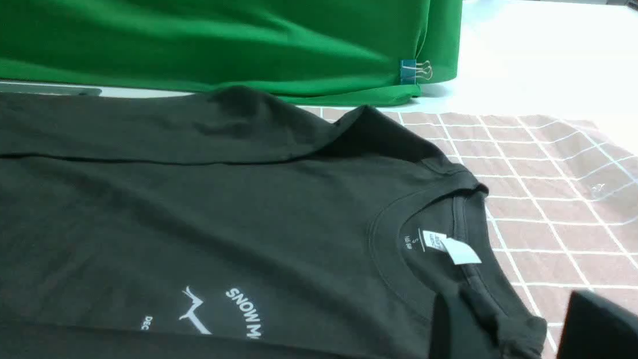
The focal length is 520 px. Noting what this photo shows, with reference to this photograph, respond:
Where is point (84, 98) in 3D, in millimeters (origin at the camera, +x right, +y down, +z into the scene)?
(-276, -95, 621)

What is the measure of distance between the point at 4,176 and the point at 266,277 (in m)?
0.27

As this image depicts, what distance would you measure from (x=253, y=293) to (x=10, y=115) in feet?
1.29

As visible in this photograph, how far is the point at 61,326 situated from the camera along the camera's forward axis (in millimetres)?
318

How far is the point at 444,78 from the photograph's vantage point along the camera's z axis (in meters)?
0.67

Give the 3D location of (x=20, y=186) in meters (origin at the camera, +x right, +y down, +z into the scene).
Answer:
(-0.255, 0.007, 0.451)

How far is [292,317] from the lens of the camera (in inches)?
13.20

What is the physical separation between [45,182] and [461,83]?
533 millimetres

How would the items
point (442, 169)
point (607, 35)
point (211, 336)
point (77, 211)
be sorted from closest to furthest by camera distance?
point (211, 336)
point (77, 211)
point (442, 169)
point (607, 35)

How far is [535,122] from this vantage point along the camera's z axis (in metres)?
0.62

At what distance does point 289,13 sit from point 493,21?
60.2 centimetres

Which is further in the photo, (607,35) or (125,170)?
(607,35)

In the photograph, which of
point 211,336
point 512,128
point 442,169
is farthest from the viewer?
point 512,128

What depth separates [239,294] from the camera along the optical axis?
351 mm

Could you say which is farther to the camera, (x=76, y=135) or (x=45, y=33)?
(x=45, y=33)

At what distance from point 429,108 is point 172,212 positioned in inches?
14.07

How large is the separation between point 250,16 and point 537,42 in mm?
574

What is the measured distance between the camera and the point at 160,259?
0.38 meters

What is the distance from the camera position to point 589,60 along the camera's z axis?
34.11 inches

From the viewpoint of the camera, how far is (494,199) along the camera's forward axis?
47.1 cm

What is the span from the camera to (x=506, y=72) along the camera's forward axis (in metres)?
0.79

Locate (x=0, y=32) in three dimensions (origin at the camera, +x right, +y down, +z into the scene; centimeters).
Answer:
(-38.6, -17.8, 64.4)

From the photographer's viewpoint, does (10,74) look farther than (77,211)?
Yes
